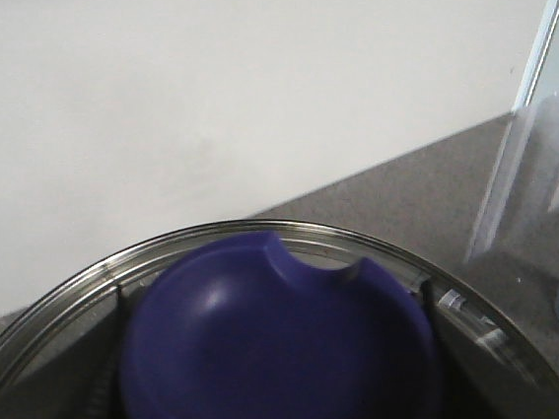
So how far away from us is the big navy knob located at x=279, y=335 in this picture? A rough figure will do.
~4 inches

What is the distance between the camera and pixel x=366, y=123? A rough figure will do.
~21 inches

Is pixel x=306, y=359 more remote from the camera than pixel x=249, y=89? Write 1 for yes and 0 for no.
0

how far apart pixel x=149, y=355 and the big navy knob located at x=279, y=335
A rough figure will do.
~1 inch

